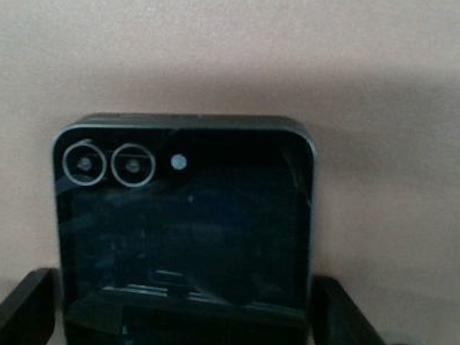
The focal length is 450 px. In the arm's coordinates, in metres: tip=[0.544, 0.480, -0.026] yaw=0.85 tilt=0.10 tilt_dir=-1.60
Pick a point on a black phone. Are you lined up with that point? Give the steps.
Black phone: at (187, 248)
Going straight down, the gripper lands at: (187, 284)
Error right in the picture ≈ 0.005 m
Error up in the picture ≈ 0.032 m
Picture right, in the arm's axes = (cos(yaw), sin(yaw)) = (cos(0.85), sin(0.85)) = (0.660, 0.751)
Picture up, in the arm's axes = (-sin(yaw), cos(yaw)) = (-0.751, 0.660)
Move = error right × picture right + error up × picture up = 0.005 × (0.660, 0.751) + 0.032 × (-0.751, 0.660) = (-0.021, 0.025) m
Target = tip + move = (0.544, 0.480) + (-0.021, 0.025) = (0.523, 0.505) m
Distance to move = √((-0.021)² + 0.025²) = 0.033 m
Lined up (within 0.02 m)? 0.033 ≥ 0.02, so no
